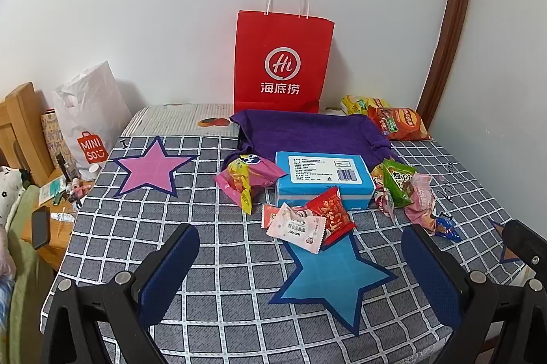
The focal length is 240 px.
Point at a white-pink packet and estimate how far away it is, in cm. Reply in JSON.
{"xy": [297, 230], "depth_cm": 32.8}
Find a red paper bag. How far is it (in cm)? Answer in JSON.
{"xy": [281, 64], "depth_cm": 54.9}
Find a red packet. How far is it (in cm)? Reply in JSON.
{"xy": [332, 213], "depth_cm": 34.6}
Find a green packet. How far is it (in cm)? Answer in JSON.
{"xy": [398, 181], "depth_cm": 37.6}
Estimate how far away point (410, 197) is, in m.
0.378
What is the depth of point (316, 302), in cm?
25.7
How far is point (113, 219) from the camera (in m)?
0.288
